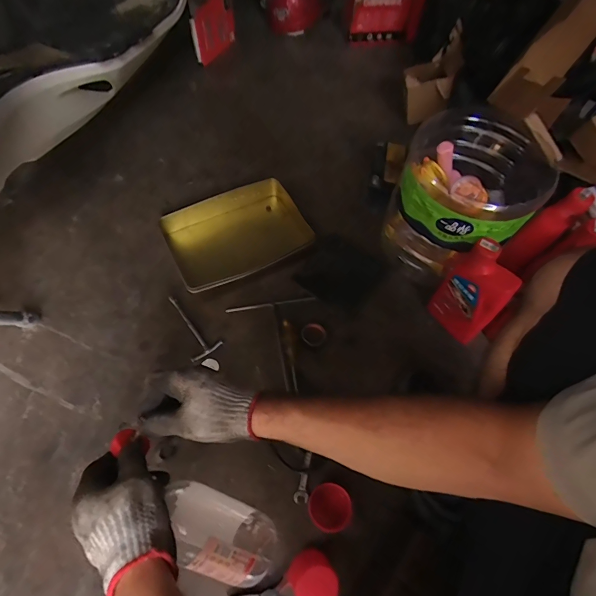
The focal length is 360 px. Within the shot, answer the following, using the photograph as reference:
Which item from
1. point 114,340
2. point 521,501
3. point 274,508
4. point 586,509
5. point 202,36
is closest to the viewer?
point 586,509

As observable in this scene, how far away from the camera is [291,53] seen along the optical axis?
1.445 meters

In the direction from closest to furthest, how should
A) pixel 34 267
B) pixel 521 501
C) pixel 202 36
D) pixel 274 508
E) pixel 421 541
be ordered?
pixel 521 501 < pixel 421 541 < pixel 274 508 < pixel 34 267 < pixel 202 36

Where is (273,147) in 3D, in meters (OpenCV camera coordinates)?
(-0.070, -0.430, 1.044)

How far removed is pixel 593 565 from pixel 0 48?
3.090ft

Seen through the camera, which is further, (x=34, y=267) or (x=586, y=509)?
(x=34, y=267)

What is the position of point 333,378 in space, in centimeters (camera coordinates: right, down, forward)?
(7.0, 16.0, 72.5)

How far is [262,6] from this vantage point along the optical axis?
4.722 ft

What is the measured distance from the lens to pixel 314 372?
731mm

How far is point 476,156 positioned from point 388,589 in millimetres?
815

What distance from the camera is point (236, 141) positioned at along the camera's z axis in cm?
110.9

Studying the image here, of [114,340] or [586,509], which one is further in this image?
[114,340]

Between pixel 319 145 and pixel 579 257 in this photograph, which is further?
pixel 319 145

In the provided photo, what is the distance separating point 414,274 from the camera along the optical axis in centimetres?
82.9

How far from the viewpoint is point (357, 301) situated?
30.38 inches

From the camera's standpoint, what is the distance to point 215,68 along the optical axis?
1.309 meters

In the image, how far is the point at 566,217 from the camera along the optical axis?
0.716m

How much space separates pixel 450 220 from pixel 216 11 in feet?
3.700

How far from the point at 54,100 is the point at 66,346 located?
0.456 meters

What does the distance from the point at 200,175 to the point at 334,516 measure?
0.847 m

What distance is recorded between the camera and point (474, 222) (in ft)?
2.036

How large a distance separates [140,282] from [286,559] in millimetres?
599

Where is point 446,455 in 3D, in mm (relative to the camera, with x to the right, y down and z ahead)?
(134, 142, 329)
